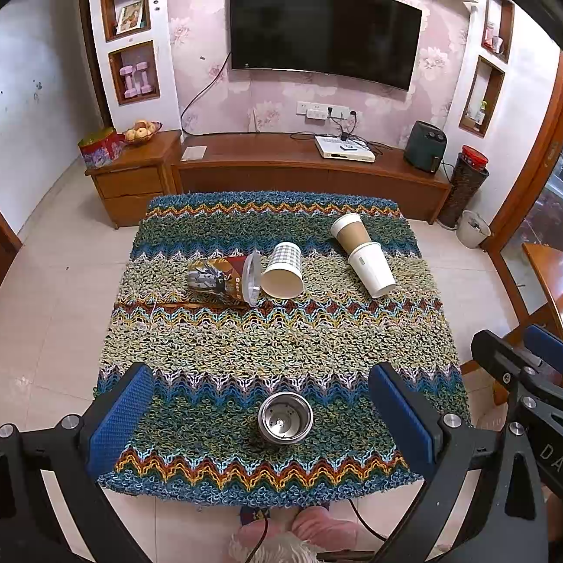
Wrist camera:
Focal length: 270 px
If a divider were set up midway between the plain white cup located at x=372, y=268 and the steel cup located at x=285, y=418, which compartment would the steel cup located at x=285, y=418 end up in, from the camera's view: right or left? left
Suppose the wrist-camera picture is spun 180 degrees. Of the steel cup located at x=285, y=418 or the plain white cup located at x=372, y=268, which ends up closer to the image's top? the steel cup
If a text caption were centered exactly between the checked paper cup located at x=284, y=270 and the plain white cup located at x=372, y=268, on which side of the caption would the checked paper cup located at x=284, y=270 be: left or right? left
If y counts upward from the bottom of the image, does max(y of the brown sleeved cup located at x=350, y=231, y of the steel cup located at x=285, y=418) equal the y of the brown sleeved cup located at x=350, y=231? yes
